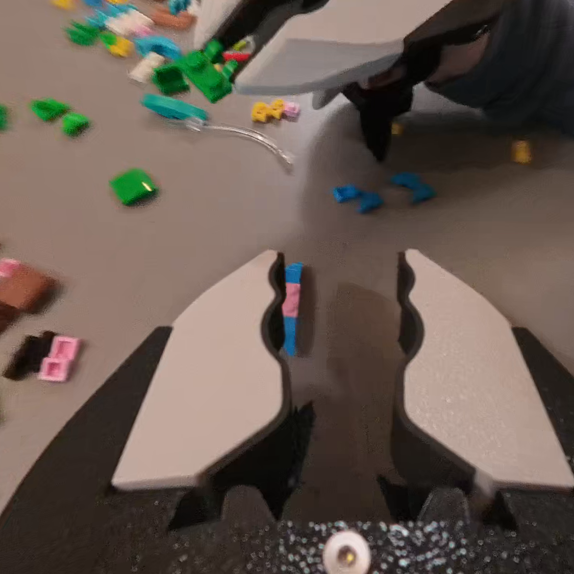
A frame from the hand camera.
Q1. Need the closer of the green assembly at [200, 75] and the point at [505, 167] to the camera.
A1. green assembly at [200, 75]

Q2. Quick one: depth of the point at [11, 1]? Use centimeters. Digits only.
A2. 28.0

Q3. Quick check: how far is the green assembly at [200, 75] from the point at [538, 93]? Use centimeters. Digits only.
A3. 21.4

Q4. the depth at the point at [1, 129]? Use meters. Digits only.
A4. 0.223

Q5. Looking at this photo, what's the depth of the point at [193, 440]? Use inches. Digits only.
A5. 2.8

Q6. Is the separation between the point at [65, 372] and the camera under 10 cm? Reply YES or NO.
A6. NO

